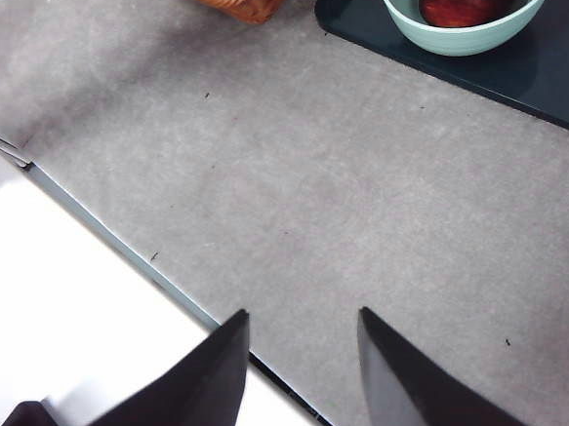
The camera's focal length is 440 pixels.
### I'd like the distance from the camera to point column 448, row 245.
299 mm

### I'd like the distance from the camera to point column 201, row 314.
344 mm

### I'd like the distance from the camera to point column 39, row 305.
396 mm

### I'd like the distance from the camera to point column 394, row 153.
335 mm

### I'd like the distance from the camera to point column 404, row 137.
337 mm

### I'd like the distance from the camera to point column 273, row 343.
317 mm

